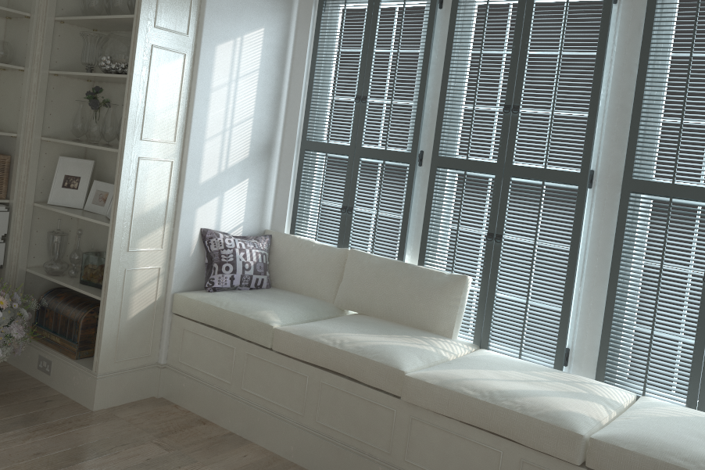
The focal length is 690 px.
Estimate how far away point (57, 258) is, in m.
4.13
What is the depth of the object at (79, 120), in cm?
432.5
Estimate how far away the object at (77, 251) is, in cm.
435.3
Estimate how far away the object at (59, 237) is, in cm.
434.1
